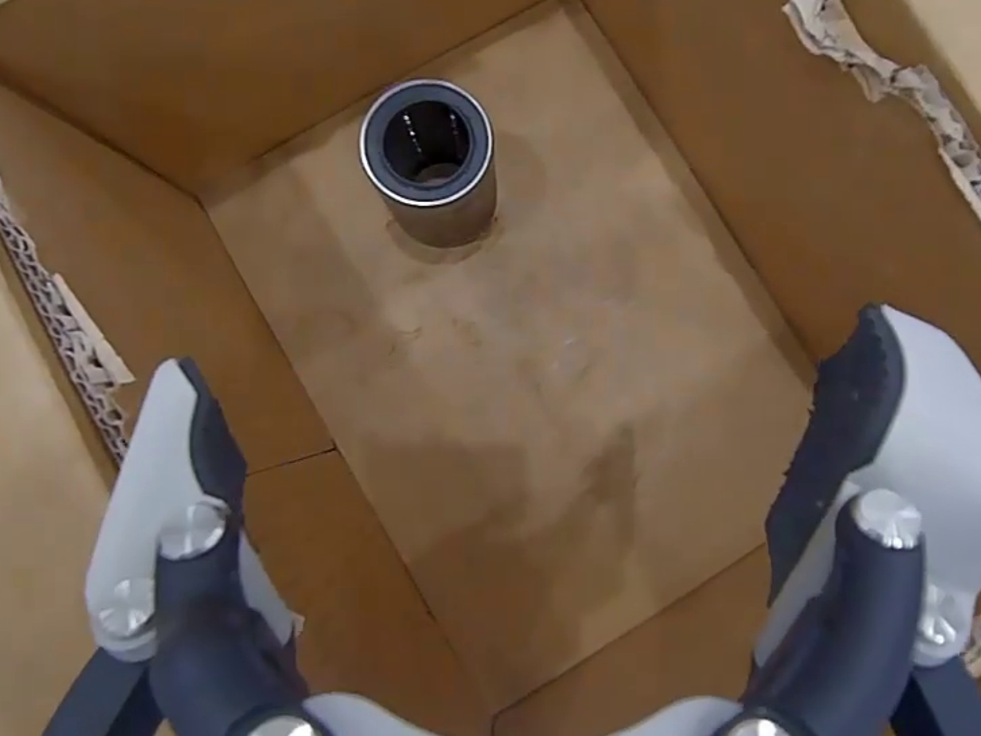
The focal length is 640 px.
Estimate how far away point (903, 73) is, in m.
0.172
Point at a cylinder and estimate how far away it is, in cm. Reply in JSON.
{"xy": [425, 141], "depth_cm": 27.7}
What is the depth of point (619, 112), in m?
0.321
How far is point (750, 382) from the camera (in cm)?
30.7
